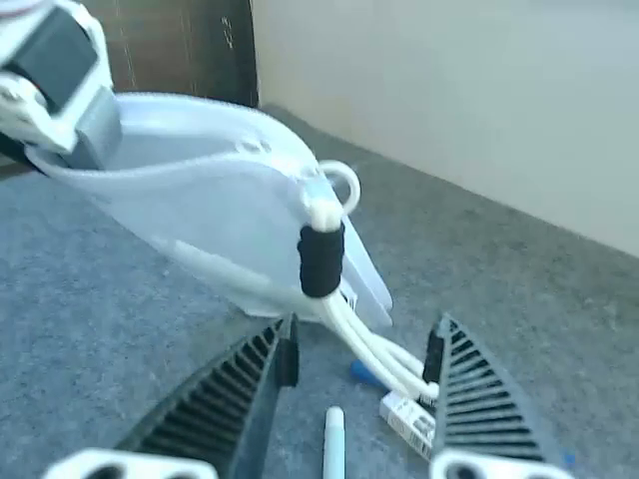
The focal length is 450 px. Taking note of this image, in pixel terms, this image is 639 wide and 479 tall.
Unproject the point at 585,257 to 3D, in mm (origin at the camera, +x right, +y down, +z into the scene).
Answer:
(250, 18, 446)

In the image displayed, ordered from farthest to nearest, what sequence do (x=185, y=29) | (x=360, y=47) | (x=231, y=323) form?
1. (x=185, y=29)
2. (x=360, y=47)
3. (x=231, y=323)

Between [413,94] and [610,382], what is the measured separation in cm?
36.4

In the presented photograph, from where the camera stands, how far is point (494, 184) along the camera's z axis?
1.672 ft

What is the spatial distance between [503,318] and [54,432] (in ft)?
1.09

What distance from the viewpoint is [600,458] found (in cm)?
27.4

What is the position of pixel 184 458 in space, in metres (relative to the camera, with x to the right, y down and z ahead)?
(-0.025, 0.037, 0.077)

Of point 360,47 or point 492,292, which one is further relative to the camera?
point 360,47

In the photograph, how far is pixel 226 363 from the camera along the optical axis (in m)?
0.10

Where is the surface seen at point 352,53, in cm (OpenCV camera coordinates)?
(2.6, -23.8, 57.6)

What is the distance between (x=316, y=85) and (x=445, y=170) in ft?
0.76

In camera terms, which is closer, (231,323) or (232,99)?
(231,323)

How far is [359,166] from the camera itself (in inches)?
23.64

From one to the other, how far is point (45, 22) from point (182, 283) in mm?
271

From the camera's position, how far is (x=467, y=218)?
501 mm

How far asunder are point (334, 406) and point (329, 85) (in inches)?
18.12

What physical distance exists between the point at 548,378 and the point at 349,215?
25.5cm

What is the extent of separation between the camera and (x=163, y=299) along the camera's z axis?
38.1 cm

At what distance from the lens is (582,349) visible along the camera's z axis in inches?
13.65

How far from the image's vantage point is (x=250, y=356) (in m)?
0.11

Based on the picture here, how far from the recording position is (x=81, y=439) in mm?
276

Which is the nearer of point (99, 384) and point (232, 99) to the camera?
point (99, 384)

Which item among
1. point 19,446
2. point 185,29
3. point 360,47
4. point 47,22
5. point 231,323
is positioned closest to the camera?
point 47,22
